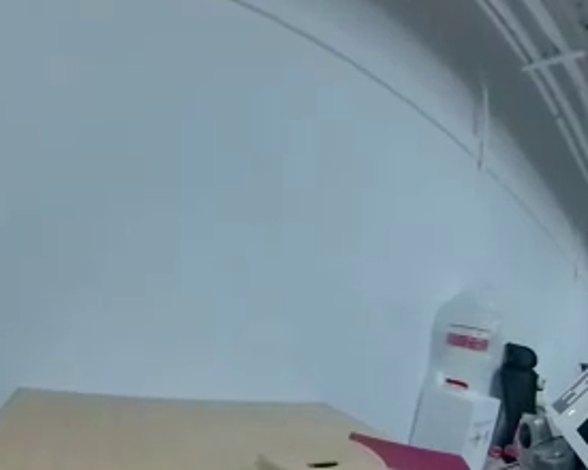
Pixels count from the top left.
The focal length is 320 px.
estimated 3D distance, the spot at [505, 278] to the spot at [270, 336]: 5.7 ft.
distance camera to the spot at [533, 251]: 7.4 ft.
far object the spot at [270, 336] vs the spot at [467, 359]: The spot at [467, 359].
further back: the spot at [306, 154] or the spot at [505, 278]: The spot at [505, 278].
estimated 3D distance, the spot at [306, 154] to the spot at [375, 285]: 1.9 ft.
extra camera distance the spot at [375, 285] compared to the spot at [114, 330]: 1.7 ft.
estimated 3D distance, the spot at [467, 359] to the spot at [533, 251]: 4.8 ft.
